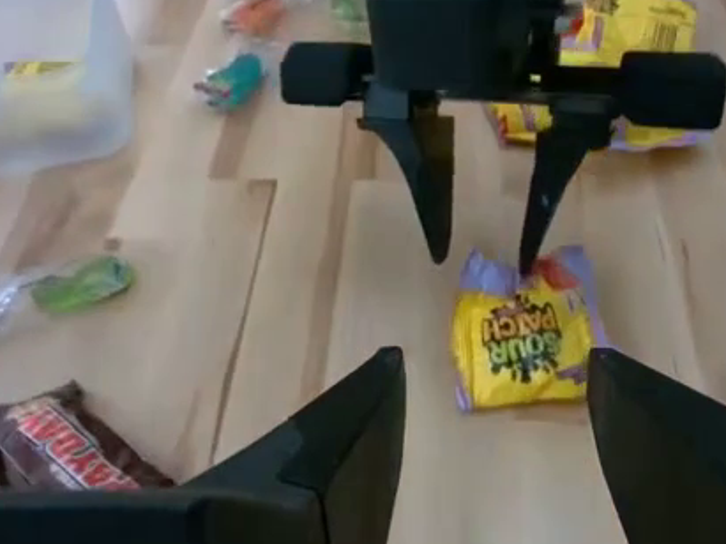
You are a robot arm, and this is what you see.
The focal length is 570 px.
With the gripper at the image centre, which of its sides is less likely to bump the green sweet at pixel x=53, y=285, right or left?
right
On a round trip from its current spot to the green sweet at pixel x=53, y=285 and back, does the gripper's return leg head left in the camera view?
no
